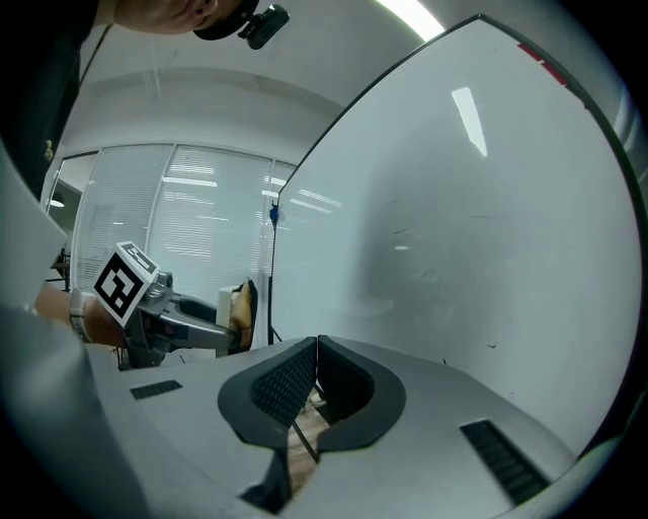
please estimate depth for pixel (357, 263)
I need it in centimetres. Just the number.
31.2

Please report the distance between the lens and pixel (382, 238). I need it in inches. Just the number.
10.4

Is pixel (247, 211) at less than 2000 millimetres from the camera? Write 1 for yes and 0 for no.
1

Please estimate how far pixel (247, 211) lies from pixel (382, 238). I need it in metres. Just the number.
1.294

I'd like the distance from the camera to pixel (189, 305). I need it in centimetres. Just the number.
19.5

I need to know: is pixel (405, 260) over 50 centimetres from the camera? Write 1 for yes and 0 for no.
0

